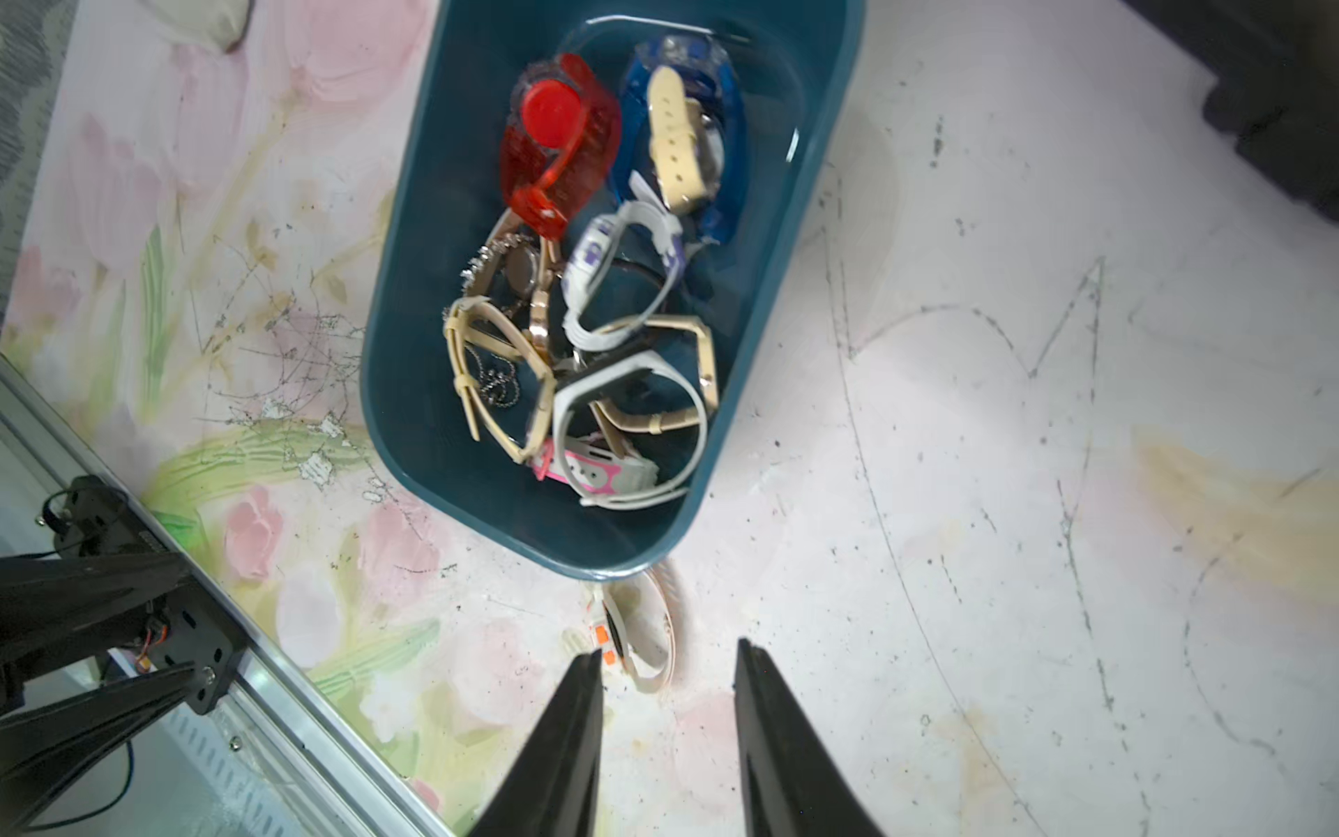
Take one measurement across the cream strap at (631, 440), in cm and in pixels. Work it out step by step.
True size ≈ 5.8 cm
Opposite edges: (602, 368), (657, 504)
Size in pixels = √((657 − 602)² + (504 − 368)²) = 147 px
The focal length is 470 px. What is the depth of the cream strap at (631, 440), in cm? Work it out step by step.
Distance from the camera = focal length × true size ÷ size in pixels = 470 × 5.8 ÷ 147 = 18.5 cm
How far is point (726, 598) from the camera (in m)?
0.239
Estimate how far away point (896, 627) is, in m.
0.217
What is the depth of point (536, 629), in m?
0.272
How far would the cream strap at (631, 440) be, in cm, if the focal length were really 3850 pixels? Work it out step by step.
Distance from the camera = focal length × true size ÷ size in pixels = 3850 × 5.8 ÷ 147 = 151.9 cm
